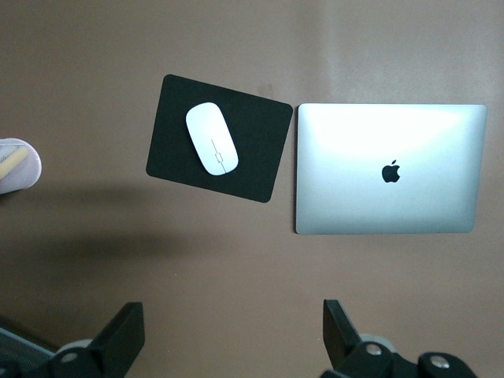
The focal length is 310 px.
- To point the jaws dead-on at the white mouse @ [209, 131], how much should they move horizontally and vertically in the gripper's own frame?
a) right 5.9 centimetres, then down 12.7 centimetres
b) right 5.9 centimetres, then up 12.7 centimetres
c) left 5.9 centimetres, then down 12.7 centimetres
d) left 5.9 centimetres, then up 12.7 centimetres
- d) left 5.9 centimetres, then up 12.7 centimetres
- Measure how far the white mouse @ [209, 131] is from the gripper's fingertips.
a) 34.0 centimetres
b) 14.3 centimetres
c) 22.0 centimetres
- a) 34.0 centimetres
